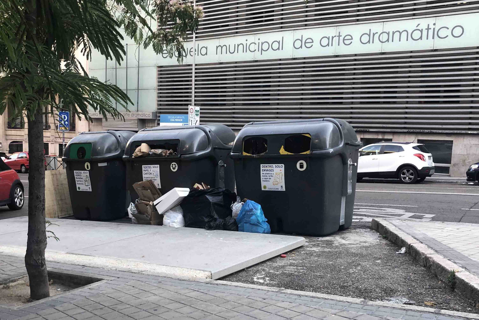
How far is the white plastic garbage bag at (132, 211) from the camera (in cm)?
836.7
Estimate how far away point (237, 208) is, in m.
7.492
